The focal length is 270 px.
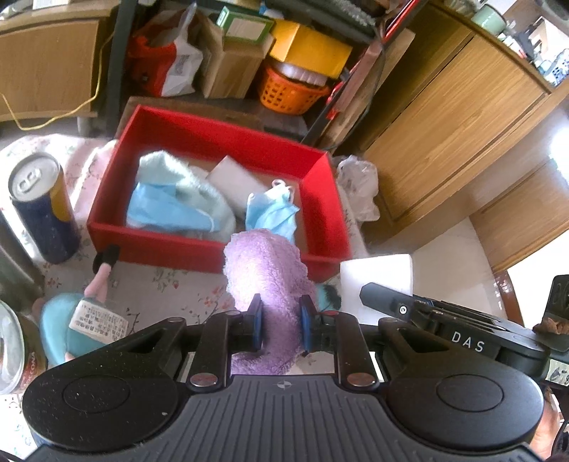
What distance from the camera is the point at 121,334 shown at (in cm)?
16.4

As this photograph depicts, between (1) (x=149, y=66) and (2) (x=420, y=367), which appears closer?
(2) (x=420, y=367)

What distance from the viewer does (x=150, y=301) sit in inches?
9.72

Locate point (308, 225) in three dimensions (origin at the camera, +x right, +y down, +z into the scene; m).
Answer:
(0.036, -0.021, 0.390)

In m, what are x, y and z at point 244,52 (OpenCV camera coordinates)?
(-0.101, -0.479, 0.553)

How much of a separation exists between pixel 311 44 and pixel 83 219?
622 mm

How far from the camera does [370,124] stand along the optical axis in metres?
0.849

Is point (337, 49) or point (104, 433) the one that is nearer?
point (104, 433)

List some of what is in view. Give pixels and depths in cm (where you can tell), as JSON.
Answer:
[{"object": "label", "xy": [78, 323], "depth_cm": 14.2}, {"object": "purple fluffy towel", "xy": [267, 270], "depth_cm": 14.4}, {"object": "pale blue towel", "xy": [189, 185], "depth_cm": 27.7}, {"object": "blue-and-yellow can", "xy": [43, 206]}, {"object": "white sponge", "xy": [235, 181], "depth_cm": 33.1}, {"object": "red box", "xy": [199, 251], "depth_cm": 24.1}]

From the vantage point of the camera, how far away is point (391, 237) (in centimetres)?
77.6

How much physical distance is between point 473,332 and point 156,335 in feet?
0.525

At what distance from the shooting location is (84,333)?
0.466 feet

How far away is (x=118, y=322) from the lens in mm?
168

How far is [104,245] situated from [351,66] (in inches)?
29.29

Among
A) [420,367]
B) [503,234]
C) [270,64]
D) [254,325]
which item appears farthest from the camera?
[503,234]

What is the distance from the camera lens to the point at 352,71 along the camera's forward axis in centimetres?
54.1

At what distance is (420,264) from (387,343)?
1.071m

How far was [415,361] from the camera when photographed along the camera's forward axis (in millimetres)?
63
